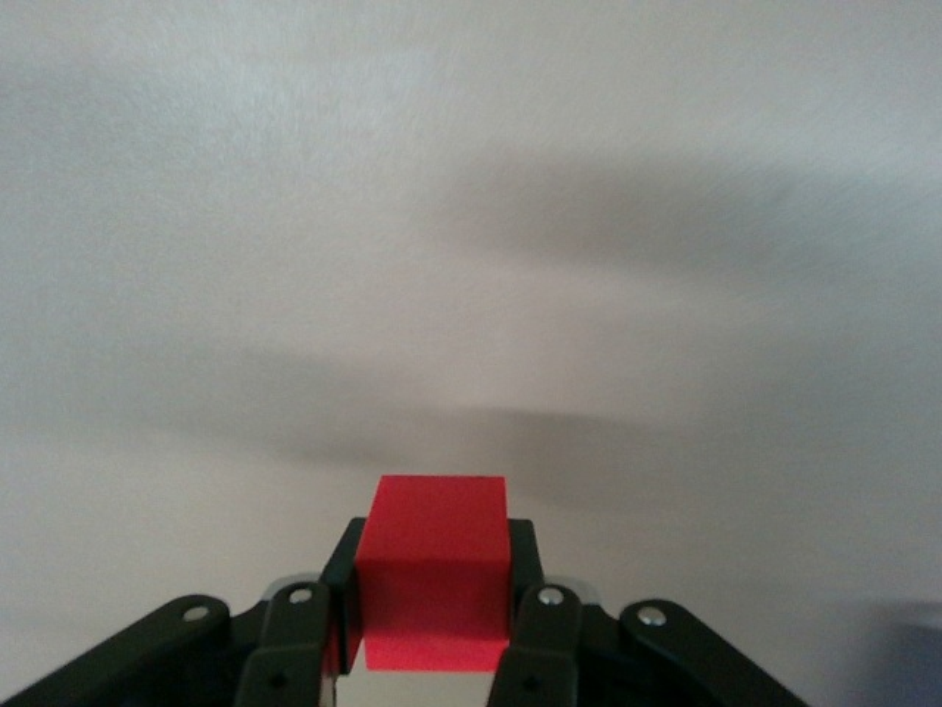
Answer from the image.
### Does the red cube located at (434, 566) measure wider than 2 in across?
no

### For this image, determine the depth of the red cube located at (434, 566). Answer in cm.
12.9 cm

